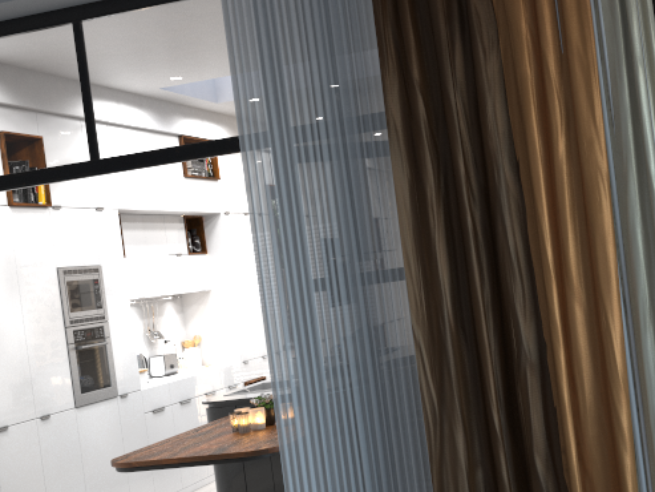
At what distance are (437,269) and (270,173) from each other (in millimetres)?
675

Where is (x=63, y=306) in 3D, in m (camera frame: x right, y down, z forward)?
(-1.87, 0.43, 8.50)

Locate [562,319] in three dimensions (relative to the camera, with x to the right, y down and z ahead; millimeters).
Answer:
(700, 220, 3464)

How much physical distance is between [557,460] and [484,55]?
1.23m

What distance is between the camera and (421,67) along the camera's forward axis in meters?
3.55

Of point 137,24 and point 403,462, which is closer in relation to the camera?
point 403,462

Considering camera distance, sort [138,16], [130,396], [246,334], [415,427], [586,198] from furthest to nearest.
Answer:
[246,334] > [130,396] > [138,16] > [415,427] > [586,198]

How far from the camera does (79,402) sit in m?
8.51

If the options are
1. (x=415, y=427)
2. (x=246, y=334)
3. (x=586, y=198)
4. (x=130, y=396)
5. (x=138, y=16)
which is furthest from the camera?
(x=246, y=334)

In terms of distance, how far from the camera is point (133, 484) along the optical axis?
9.08 m

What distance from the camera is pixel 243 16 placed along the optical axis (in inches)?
150

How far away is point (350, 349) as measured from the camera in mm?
3710

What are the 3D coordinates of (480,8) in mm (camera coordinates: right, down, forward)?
(458, -709, 3523)

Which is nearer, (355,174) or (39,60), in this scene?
(355,174)

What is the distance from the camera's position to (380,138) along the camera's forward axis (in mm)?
3676

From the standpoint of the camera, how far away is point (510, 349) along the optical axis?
348 centimetres

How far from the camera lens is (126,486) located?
8.99 meters

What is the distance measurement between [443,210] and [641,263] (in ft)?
1.99

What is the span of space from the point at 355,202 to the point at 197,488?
685 cm

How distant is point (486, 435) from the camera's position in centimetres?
350

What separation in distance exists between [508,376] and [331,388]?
1.90ft

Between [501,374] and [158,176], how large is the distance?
23.0ft

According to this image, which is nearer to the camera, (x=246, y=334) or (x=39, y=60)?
(x=39, y=60)
